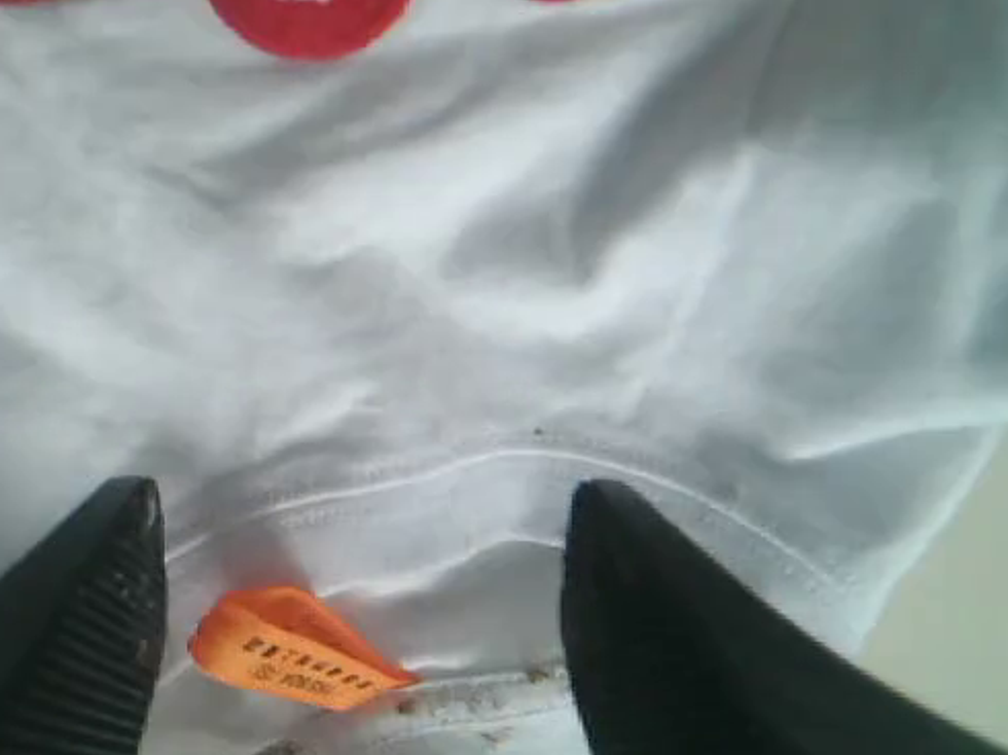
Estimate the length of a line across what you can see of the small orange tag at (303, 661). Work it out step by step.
Actual size ≈ 1.9 cm
Endpoints: (294, 701), (318, 597)
Size in pixels = √((318 - 294)² + (701 - 597)²) = 107 px
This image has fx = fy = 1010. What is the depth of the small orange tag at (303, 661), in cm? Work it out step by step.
Depth = focal length · actual size / size in pixels = 1010 · 1.9 / 107 = 17.9 cm
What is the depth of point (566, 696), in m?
0.212
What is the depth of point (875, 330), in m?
0.213
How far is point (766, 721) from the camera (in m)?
0.071
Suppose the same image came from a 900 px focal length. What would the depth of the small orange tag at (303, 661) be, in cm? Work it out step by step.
Depth = focal length · actual size / size in pixels = 900 · 1.9 / 107 = 16.0 cm
